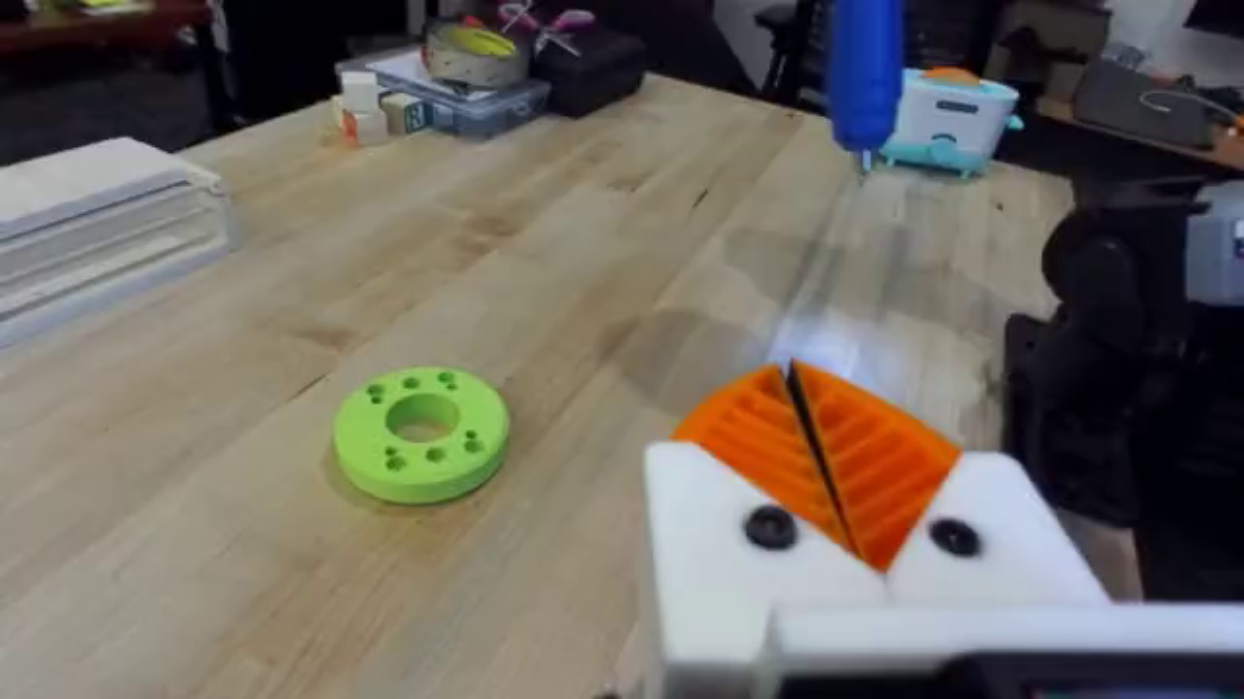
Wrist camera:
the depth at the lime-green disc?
Looks like 38.7 centimetres.
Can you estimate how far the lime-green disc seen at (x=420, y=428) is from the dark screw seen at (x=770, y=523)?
It comes to 30.5 centimetres.
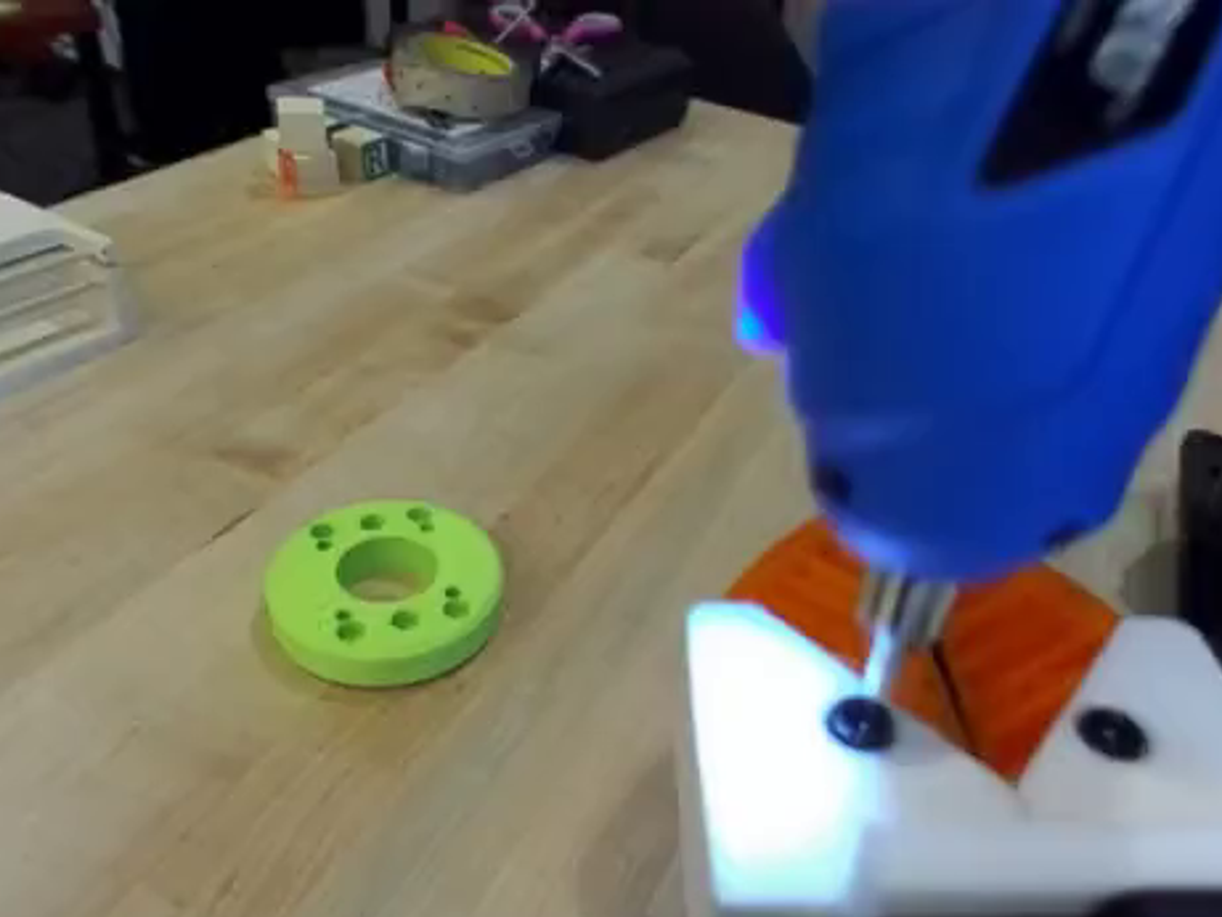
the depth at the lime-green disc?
Looks like 38.8 centimetres.
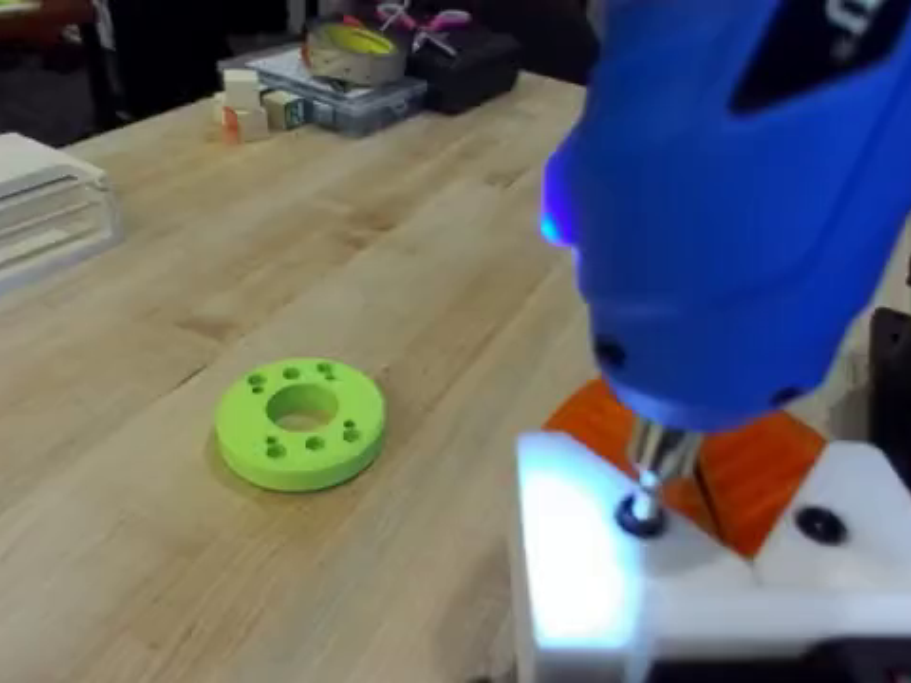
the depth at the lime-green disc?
Looks like 39.0 centimetres.
